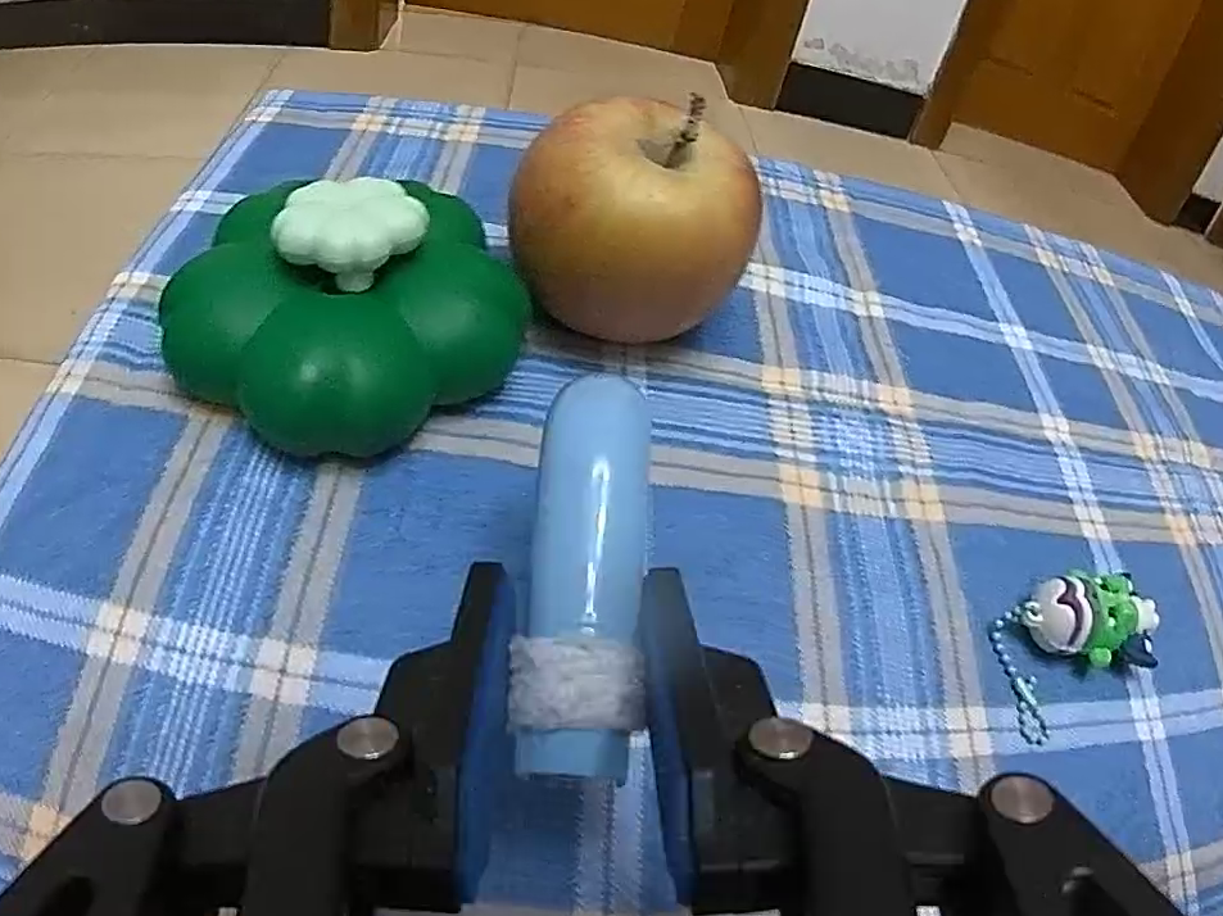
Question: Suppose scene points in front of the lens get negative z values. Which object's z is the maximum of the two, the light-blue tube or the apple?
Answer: the light-blue tube

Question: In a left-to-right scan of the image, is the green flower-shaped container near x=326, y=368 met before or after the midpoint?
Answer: before

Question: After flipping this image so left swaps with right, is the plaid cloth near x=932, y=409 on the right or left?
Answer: left

